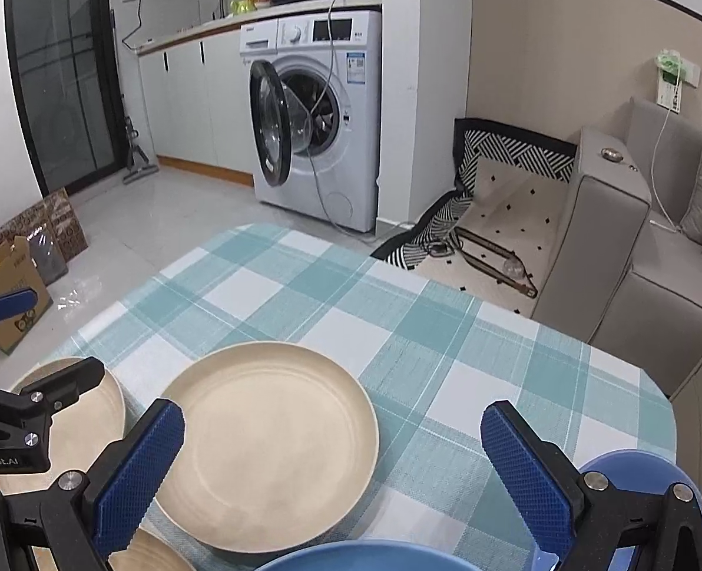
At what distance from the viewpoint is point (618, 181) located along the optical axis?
623 mm

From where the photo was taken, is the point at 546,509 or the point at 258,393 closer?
the point at 546,509

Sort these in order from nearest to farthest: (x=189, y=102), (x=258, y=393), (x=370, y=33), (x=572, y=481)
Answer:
(x=572, y=481) → (x=258, y=393) → (x=370, y=33) → (x=189, y=102)

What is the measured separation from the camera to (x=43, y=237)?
3.717 ft

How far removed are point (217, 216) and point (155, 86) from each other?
116.1 cm

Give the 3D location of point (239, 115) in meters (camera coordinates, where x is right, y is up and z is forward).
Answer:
(-0.528, 0.831, 1.550)

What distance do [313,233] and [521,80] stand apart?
1.103 meters

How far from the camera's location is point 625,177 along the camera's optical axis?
64.3 centimetres

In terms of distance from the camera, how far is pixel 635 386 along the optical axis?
12.16 inches

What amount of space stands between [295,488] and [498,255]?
1255 mm

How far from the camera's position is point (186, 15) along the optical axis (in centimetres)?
182.7

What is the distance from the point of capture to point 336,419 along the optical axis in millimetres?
289

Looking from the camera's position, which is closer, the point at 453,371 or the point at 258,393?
the point at 258,393

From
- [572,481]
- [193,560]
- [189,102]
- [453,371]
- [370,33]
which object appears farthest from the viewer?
[189,102]

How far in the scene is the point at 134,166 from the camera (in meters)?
2.069

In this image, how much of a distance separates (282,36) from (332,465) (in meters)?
1.341

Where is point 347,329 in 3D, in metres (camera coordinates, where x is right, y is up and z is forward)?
(-0.004, -0.047, 0.390)

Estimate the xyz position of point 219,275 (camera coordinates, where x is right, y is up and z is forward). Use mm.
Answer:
(-176, 15, 465)

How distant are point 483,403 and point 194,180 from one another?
2089mm

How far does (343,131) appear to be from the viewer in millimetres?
1188

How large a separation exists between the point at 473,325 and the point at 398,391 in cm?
12.8

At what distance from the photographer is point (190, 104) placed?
1.705 meters
